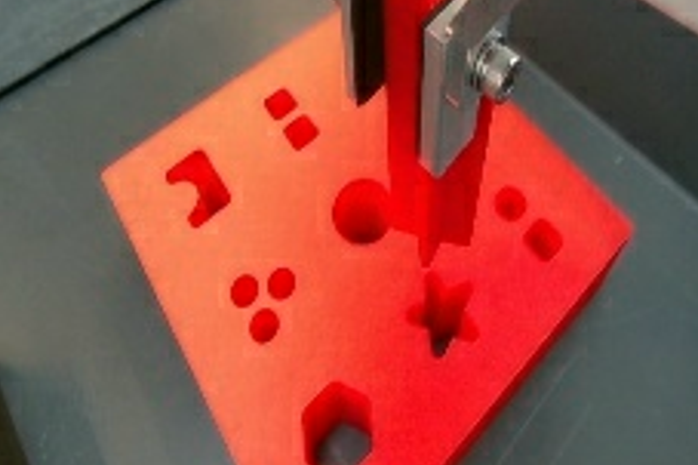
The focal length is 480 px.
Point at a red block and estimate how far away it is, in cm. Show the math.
Pixel: (296, 306)
Edges: (177, 120), (481, 425)
Apparent size = sqrt((481 - 177)**2 + (425 - 120)**2) = 431 px
Physical size ~ 23.4 cm
Depth = focal length * physical size / apparent size = 480 * 23.4 / 431 = 26.1 cm
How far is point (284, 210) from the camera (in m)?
0.284
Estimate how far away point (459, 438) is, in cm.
22.8
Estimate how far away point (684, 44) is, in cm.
30.6
